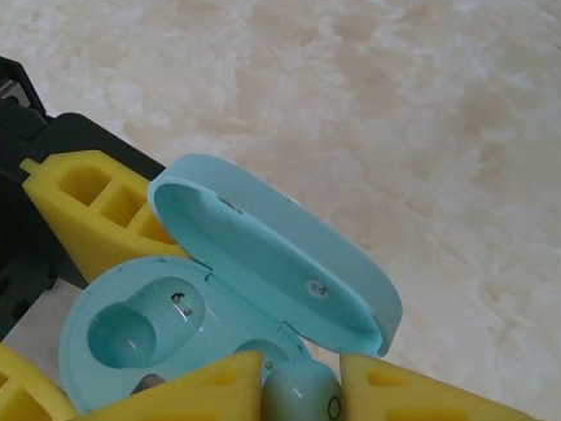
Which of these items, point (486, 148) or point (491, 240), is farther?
point (486, 148)

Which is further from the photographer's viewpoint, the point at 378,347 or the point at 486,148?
the point at 486,148

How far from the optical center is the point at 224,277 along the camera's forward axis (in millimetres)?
122

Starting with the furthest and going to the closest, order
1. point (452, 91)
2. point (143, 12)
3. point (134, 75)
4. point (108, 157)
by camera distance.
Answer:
point (143, 12) → point (134, 75) → point (452, 91) → point (108, 157)

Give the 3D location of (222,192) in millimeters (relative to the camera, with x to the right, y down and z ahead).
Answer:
(-10, -3, 92)

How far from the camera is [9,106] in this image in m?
0.135

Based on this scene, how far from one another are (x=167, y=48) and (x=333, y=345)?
38.1 centimetres

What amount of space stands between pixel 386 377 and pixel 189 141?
1.088 feet

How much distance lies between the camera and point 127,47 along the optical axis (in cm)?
44.4

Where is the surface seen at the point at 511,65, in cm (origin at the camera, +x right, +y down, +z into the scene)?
(18.6, -11.7, 39.8)

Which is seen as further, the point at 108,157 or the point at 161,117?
the point at 161,117

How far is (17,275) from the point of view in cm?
16.4

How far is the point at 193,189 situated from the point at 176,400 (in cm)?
4.4

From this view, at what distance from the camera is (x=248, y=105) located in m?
0.403

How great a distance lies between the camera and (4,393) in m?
0.104

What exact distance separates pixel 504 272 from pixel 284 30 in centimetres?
26.7

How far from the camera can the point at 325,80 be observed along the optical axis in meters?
0.407

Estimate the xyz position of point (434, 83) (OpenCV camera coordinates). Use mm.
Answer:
(123, -101, 396)

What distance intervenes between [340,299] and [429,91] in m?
0.320

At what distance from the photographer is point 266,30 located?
439mm

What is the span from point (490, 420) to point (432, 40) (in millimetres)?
402

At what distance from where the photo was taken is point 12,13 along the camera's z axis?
478 mm

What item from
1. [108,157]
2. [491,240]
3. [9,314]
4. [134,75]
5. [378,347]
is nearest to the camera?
[378,347]
